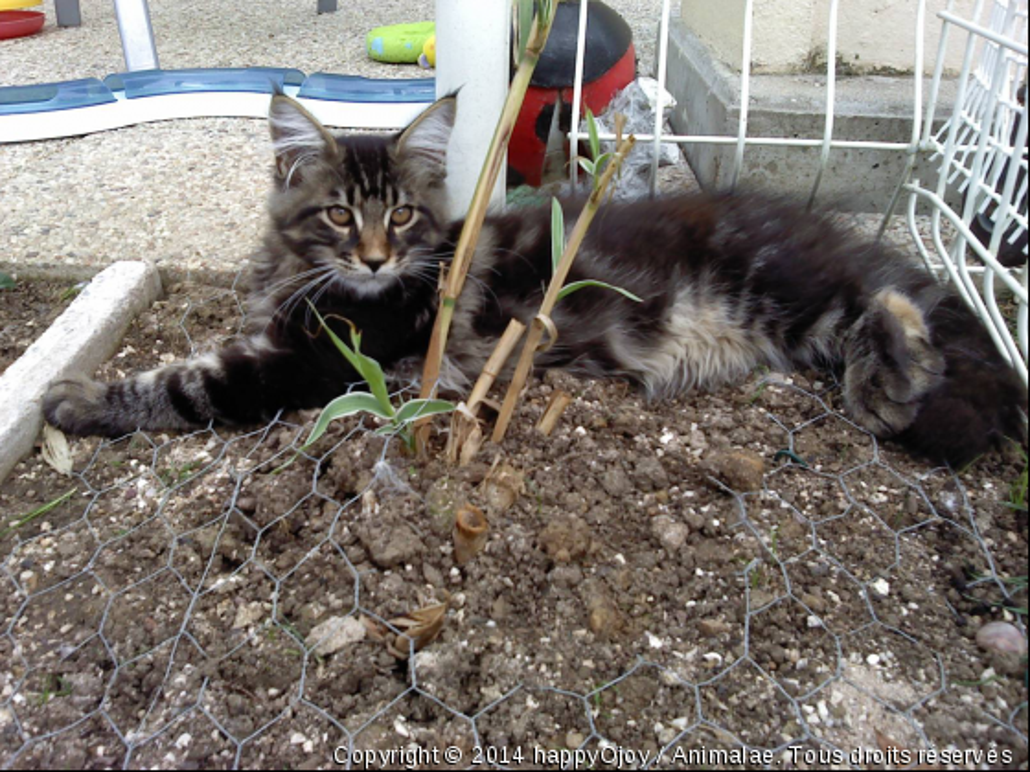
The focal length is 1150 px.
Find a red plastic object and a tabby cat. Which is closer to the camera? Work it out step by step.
Red plastic object: at (543, 100), depth: about 98.8 cm
Tabby cat: at (648, 250), depth: about 84.8 cm
Depths: 84.8 < 98.8
Closer to the camera: tabby cat
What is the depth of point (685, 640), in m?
0.639
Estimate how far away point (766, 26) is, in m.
1.044
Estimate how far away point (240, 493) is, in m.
0.725
